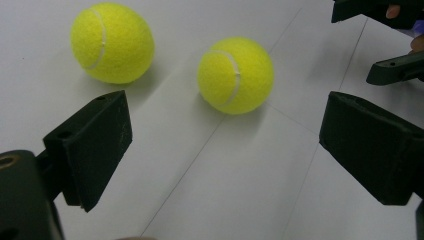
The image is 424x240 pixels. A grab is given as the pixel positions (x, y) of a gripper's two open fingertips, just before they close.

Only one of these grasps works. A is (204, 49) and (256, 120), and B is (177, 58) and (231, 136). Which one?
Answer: A

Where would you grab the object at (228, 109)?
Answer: [[187, 62], [279, 100]]

